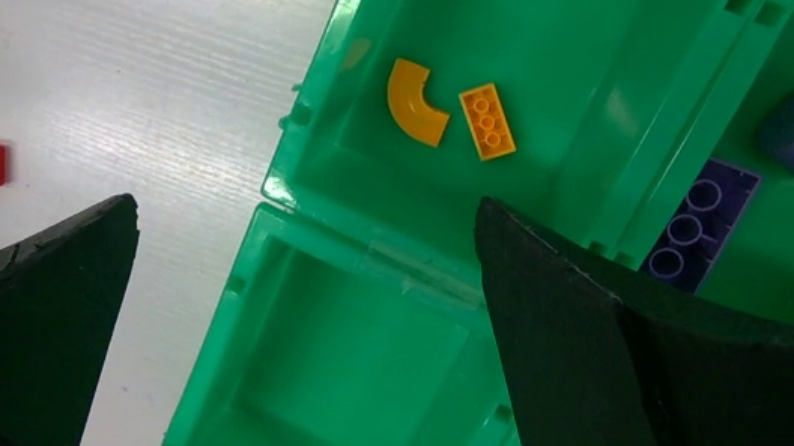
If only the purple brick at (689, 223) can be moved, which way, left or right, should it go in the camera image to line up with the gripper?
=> Left
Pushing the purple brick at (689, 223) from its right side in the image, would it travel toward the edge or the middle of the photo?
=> The middle
